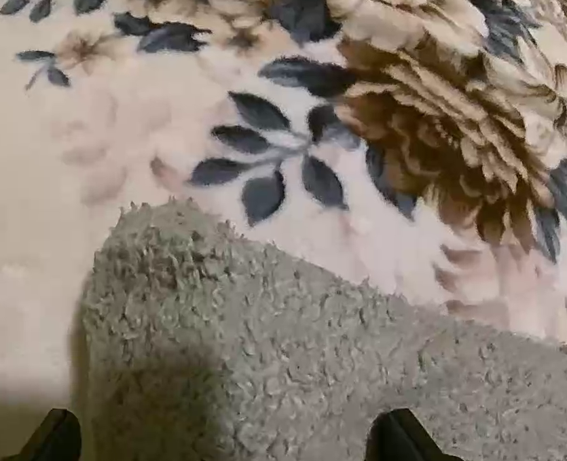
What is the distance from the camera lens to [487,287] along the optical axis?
0.19 m

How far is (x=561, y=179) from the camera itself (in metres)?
0.24

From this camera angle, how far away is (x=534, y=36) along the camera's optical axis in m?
0.32

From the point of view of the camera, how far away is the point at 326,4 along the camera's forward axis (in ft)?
0.79

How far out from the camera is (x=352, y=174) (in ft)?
0.64

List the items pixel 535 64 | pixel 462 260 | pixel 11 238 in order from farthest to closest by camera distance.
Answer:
pixel 535 64 > pixel 462 260 > pixel 11 238

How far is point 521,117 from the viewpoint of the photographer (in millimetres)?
248

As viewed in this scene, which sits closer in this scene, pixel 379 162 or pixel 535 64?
pixel 379 162

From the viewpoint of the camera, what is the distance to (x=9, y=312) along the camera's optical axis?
0.452ft

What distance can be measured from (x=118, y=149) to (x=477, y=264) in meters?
0.18

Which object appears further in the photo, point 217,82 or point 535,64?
point 535,64

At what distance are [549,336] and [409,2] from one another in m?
0.24

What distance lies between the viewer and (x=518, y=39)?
0.30 meters

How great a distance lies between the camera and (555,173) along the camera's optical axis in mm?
239

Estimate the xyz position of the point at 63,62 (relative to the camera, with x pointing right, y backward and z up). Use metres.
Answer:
(-0.108, -0.182, 0.092)

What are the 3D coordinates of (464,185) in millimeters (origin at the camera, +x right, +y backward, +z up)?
(98, -212, 27)

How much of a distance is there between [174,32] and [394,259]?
16.1 cm

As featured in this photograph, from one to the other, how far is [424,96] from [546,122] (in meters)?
0.11

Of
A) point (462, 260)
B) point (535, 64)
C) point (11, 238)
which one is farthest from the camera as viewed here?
point (535, 64)

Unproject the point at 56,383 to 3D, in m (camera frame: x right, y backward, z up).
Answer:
(-0.089, -0.138, -0.058)

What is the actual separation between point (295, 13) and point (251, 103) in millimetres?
82

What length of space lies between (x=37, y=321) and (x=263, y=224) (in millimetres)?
100

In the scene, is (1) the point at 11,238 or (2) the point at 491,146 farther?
(2) the point at 491,146
